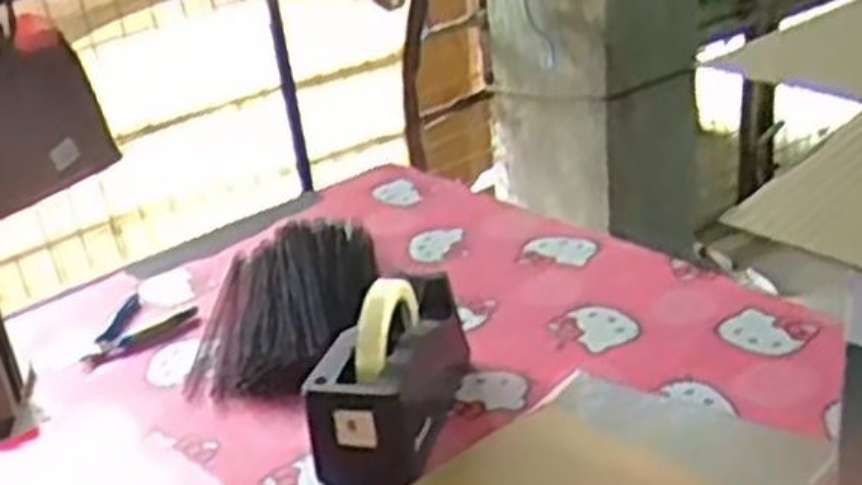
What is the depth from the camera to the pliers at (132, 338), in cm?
112.1
